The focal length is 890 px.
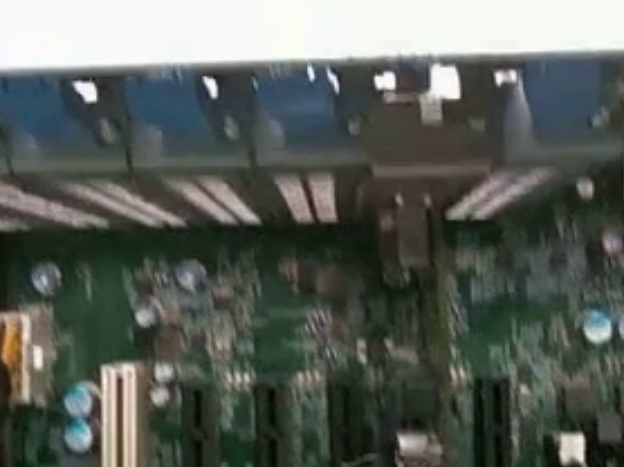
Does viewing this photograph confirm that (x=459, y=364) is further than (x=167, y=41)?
Yes

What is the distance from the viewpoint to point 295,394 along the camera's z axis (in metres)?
0.251

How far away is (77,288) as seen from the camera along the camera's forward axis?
0.256 metres

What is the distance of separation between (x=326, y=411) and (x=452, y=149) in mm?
123

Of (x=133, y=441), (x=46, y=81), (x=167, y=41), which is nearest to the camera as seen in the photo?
(x=167, y=41)

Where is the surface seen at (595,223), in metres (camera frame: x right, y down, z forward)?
(0.081, -0.003, 0.250)

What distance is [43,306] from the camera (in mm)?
256

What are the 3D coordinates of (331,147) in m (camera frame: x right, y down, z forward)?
(0.003, -0.014, 0.148)

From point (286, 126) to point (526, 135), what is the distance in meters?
0.040

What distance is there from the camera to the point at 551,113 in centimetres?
14.2

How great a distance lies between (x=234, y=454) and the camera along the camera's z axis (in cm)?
25.0

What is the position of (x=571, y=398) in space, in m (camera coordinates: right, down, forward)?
(0.072, 0.046, 0.244)

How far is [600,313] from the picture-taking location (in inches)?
9.66

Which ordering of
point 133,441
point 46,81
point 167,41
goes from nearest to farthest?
point 167,41 < point 46,81 < point 133,441

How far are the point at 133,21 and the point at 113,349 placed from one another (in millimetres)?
162

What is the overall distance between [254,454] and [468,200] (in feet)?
0.320

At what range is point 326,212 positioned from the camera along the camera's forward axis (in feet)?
0.731

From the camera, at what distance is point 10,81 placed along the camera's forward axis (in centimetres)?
13.4

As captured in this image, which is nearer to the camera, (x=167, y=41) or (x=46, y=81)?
(x=167, y=41)

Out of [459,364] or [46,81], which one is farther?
[459,364]

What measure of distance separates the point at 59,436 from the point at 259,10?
7.09 inches

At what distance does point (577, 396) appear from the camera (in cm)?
24.4

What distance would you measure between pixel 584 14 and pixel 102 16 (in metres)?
0.058
